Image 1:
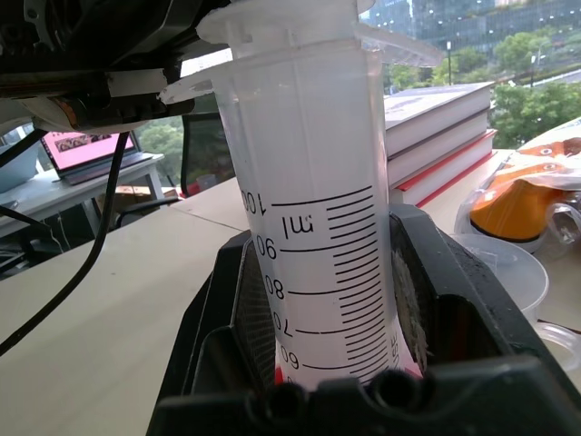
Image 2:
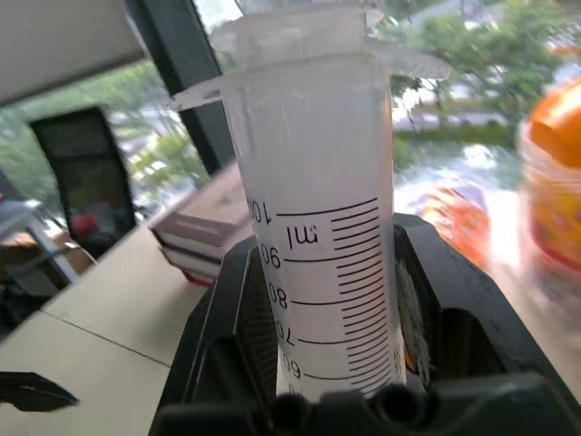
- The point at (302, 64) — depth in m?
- about 0.064 metres
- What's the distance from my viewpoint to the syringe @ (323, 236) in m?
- about 0.072 metres
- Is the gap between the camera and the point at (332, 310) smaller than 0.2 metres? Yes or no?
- yes
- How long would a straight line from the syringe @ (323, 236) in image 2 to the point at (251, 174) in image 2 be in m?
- about 0.020 metres
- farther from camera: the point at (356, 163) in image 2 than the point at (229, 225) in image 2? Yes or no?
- no
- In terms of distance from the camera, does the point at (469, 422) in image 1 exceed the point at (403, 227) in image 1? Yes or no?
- no
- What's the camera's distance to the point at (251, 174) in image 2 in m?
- about 0.074 metres
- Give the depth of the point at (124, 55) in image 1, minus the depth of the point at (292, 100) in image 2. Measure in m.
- 0.032 metres
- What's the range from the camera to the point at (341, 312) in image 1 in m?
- about 0.083 metres
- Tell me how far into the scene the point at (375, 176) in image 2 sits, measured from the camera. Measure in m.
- about 0.073 metres
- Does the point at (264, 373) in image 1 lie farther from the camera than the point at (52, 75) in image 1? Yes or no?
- no
